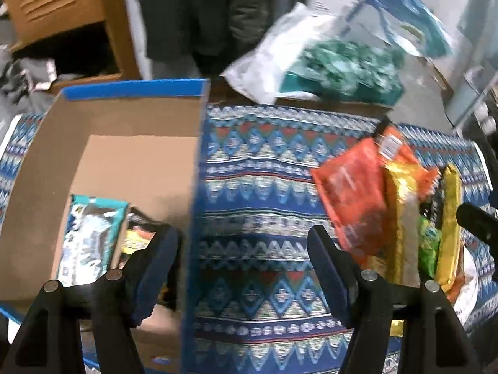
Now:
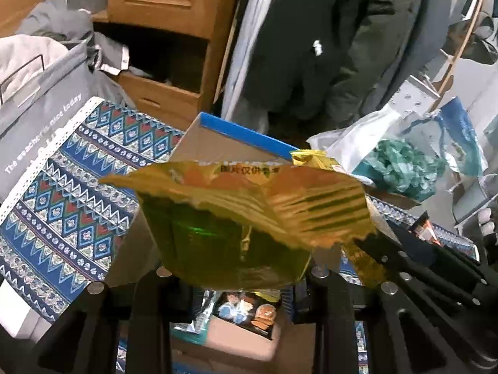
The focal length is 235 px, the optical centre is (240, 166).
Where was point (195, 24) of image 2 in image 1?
[86, 13]
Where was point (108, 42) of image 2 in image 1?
[33, 63]
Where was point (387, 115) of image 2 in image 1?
[307, 17]
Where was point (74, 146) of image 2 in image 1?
[5, 165]
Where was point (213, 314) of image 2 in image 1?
hidden
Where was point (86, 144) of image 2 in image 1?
[13, 159]
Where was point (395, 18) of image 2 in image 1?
out of view
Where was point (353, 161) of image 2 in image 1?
[278, 77]
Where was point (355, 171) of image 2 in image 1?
[284, 88]
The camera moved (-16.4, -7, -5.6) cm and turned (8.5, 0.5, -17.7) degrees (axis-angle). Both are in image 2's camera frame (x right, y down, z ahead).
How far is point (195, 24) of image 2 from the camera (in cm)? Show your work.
Same point in image 1: (86, 13)
Lens distortion: too large to triangulate
Estimated depth ≈ 55.6 cm
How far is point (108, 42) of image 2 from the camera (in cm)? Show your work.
Same point in image 1: (33, 63)
Lens distortion: too large to triangulate
Estimated depth ≈ 68.2 cm
